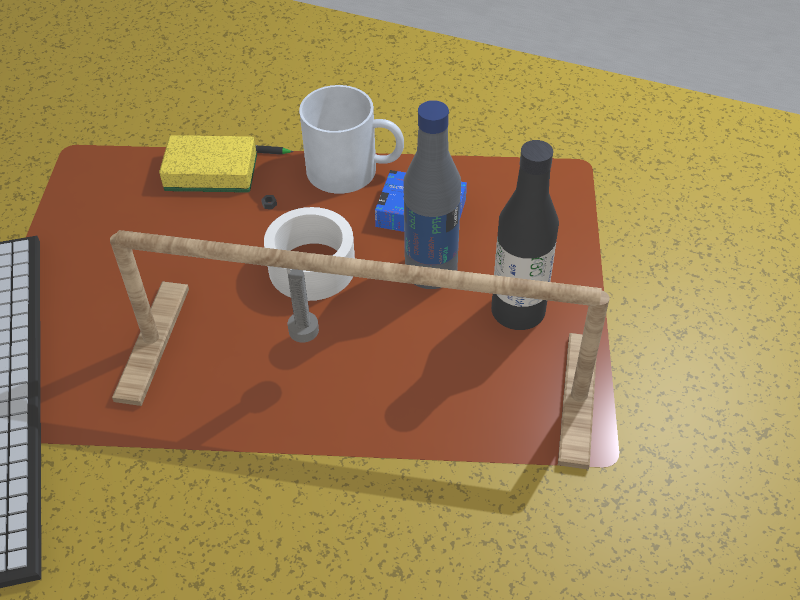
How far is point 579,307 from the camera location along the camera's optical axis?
1.12 metres

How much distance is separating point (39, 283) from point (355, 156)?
0.39 m

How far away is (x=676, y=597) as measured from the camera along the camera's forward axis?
902 mm

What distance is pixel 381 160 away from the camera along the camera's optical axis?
1.24 m

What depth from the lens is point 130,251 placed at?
3.207ft

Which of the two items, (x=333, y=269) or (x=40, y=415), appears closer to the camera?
(x=333, y=269)

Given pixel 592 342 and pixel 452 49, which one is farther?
pixel 452 49

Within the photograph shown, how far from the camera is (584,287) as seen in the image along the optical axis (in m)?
0.91

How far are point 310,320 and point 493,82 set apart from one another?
0.52 meters

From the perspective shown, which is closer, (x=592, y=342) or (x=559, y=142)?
(x=592, y=342)

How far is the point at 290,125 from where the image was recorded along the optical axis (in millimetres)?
1324

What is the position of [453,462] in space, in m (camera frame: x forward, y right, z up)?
(0.994, 0.053, -0.160)

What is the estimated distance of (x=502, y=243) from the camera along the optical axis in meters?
1.02

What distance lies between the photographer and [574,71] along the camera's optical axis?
138.8cm

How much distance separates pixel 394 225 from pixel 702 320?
36.4 cm

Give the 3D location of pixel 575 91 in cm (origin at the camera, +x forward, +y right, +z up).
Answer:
(136.0, 23.6, 28.0)

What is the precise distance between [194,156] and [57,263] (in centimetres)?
20.8
